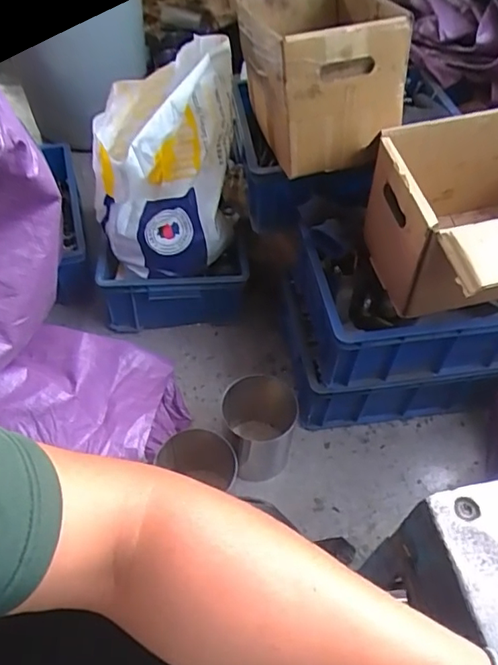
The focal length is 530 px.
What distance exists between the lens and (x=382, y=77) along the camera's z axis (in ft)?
2.410

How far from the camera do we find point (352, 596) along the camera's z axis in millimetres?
329

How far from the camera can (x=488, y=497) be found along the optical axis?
0.463 m

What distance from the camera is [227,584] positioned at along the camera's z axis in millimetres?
310

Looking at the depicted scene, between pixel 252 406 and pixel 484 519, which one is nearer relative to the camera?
pixel 484 519

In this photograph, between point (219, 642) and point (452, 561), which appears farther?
point (452, 561)

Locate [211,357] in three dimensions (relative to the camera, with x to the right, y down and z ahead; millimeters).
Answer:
(-78, 52, 1078)

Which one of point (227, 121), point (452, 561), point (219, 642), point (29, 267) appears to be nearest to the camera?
point (219, 642)

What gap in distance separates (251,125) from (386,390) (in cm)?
54.9

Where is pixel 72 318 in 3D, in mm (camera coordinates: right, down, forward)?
(-385, -30, 1145)

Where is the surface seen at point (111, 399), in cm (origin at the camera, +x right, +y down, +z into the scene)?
(-23.1, 11.3, 88.6)

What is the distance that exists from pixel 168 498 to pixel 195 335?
0.786m

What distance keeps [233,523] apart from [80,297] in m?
0.891

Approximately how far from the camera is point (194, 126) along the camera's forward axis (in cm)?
88.9

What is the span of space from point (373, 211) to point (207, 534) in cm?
62.6

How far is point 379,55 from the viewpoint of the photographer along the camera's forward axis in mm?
715

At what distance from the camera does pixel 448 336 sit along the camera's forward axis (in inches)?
31.46

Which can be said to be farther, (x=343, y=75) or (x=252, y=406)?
(x=252, y=406)

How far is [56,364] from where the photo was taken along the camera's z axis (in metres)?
0.866

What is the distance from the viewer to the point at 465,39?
2.975ft

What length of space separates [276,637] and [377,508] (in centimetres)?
62.8

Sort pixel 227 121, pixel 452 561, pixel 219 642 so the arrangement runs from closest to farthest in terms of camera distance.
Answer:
pixel 219 642 < pixel 452 561 < pixel 227 121

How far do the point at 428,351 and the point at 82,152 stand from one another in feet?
3.477
